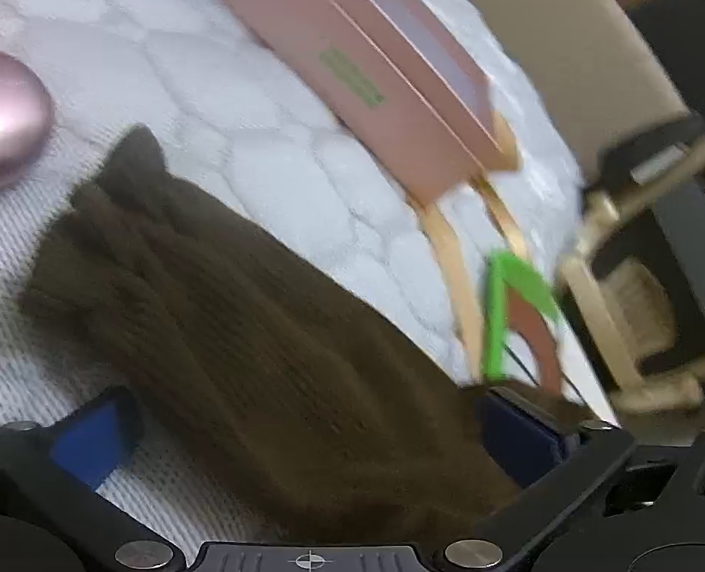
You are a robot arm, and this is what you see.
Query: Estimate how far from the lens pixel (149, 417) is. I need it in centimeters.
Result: Around 14.4 centimeters.
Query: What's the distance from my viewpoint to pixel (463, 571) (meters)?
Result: That's 0.062 meters.
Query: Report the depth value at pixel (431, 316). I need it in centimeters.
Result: 31.2 centimeters, roughly.
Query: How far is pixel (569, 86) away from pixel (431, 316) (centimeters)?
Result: Roughly 117.6 centimeters.
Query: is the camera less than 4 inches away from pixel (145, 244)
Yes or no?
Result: no
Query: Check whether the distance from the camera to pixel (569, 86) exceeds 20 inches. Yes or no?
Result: yes
